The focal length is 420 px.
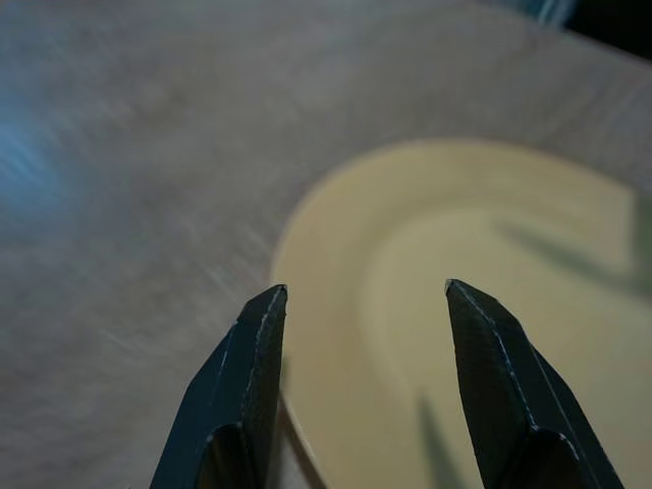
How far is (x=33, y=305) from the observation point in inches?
6.23

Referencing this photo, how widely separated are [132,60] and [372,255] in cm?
23.4

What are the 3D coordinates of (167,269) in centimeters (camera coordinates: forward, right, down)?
(17.8, -6.9, 1.1)

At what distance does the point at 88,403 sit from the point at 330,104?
8.94 inches

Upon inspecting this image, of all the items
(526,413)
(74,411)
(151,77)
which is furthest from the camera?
(151,77)

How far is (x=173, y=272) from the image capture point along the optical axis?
0.177 metres

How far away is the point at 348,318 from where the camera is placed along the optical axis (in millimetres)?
160

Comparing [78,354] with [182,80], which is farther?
[182,80]

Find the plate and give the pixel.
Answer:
(408,275)

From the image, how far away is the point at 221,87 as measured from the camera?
286 millimetres

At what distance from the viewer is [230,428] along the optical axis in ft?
0.215

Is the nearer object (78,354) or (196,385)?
(196,385)

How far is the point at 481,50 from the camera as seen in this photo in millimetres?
380

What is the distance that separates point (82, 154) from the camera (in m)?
0.222

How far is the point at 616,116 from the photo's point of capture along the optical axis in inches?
12.90

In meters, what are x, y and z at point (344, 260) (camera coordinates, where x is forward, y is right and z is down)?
(0.182, 0.006, 0.007)

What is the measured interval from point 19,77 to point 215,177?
0.156m

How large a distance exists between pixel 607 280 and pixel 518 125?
0.477 ft
